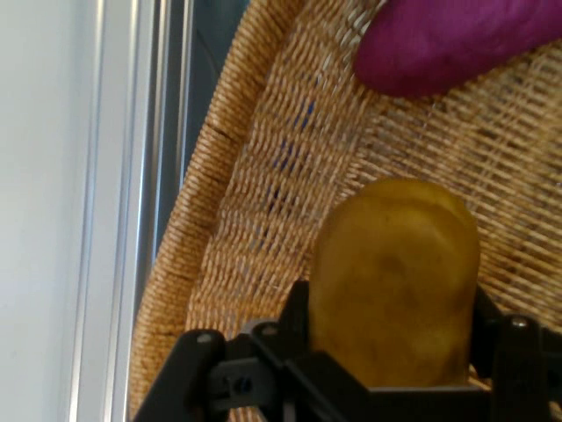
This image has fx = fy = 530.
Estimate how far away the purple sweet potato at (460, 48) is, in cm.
21.6
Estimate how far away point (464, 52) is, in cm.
21.4
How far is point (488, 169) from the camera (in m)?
0.246
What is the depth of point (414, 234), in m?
0.145
